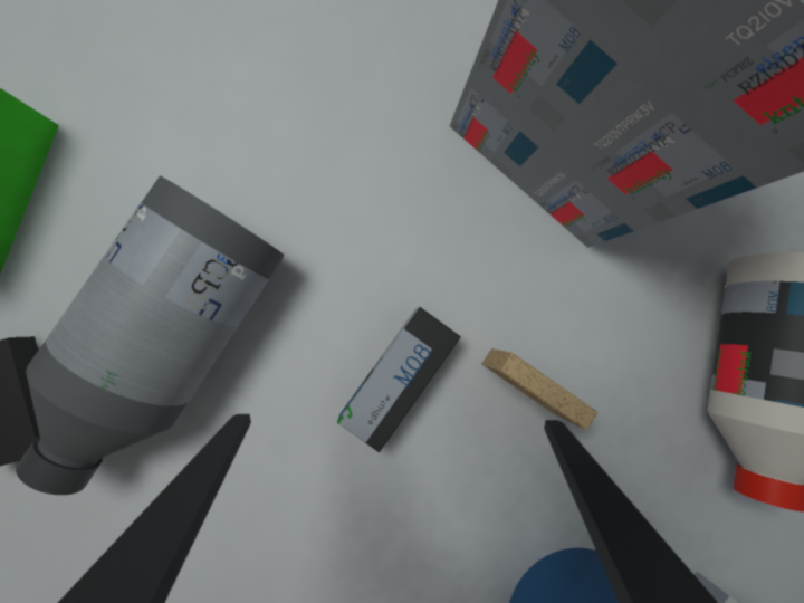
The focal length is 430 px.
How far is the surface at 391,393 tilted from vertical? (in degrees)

90

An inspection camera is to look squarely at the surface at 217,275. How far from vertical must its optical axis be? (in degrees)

39

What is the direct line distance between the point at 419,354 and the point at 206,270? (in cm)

11

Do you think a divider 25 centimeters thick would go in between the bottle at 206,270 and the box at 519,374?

no

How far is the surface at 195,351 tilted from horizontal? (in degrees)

60

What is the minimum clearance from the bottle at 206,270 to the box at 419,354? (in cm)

7

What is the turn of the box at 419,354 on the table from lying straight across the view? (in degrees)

54

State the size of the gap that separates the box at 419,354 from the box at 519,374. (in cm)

2

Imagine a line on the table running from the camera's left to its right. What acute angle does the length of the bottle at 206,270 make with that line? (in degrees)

58

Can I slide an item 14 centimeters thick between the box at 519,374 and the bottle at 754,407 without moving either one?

no

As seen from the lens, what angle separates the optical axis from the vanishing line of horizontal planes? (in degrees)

85

